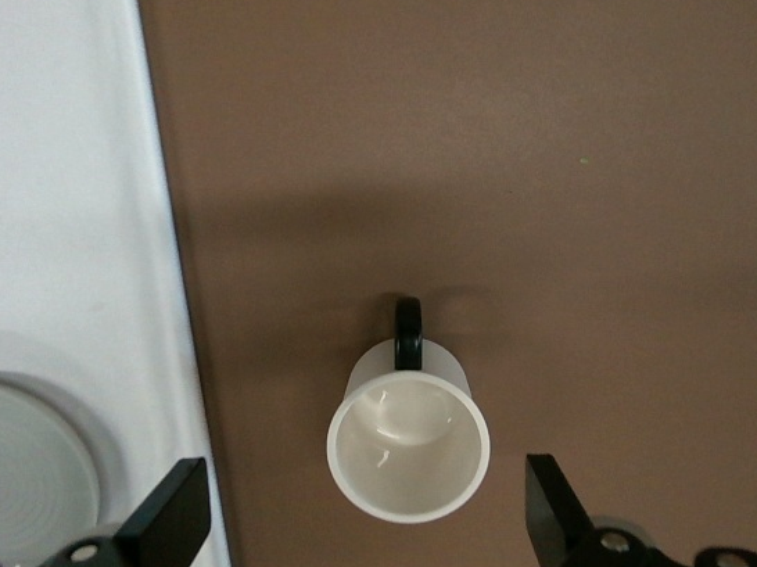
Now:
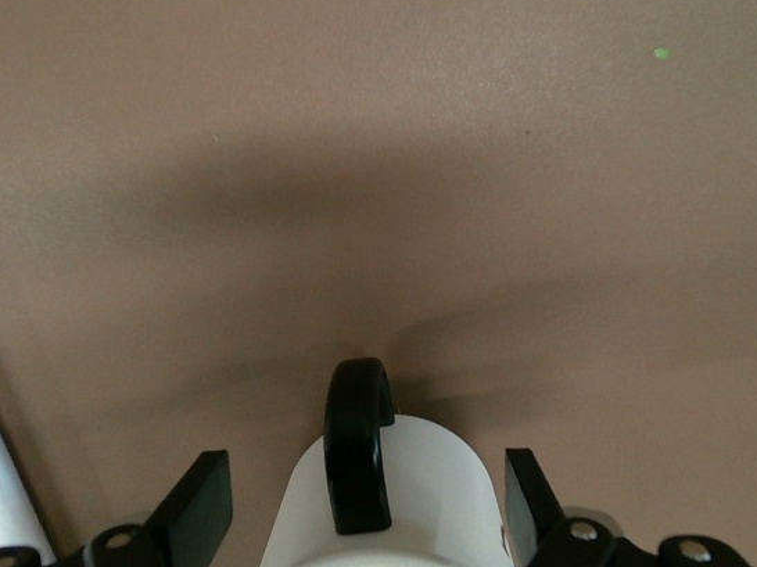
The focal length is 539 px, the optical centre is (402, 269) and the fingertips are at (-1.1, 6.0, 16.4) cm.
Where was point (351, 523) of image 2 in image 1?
[403, 365]
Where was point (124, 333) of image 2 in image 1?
[272, 278]
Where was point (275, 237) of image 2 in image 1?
[365, 233]
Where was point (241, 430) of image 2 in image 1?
[328, 339]
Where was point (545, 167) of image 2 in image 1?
[518, 210]
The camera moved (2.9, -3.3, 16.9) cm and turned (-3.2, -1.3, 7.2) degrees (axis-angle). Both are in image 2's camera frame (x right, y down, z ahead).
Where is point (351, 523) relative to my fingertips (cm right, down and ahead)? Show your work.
In image 1: (403, 365)
Lens distortion: small
With the camera's turn undone = (403, 365) rotated by (3.2, 1.3, -7.2) degrees = (425, 333)
Shift in y = 333 - 523 = -190 px
Pixels from centre = 333 - 269 = 64 px
Depth = (focal length * move down - pixels from centre * move ahead) / shift = (539 * (-3.3) - 64 * 16.9) / (-190) = (-1778.7 - 1081.6) / (-190) = -2860.3 / (-190) = 15.1 cm
Right of the camera = (x - centre x) * depth / focal length = (351 - 402) * 15.1 / 539 = -1.4 cm
Down from the camera = (y - centre y) * depth / focal length = (523 - 269) * 15.1 / 539 = 7.1 cm
From the fingertips = (right, down, depth) - fingertips = (-1.4, 7.1, 15.1) - (-1.1, 6.0, 16.4) = (-0.3, 1.1, -1.3) cm
Between the fingers? maybe
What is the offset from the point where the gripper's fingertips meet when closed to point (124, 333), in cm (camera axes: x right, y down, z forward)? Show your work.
In image 1: (272, 278)
Lens distortion: small
With the camera's turn undone = (272, 278) rotated by (3.2, 1.3, -7.2) degrees = (285, 263)
Shift in x = 285 - 124 = 161 px
Pixels from centre = 285 - 402 = -117 px
Depth = (focal length * move right - pixels from centre * move ahead) / shift = (539 * 2.9 - (-117) * 16.9) / 161 = (1563.1 - (-1977.3)) / 161 = 3540.4 / 161 = 22.0 cm
Right of the camera: about -11.5 cm
Down from the camera: about 2.6 cm
From the fingertips = (right, down, depth) - fingertips = (-11.5, 2.6, 22.0) - (-1.1, 6.0, 16.4) = (-10.4, -3.4, 5.6) cm
Between the fingers? no
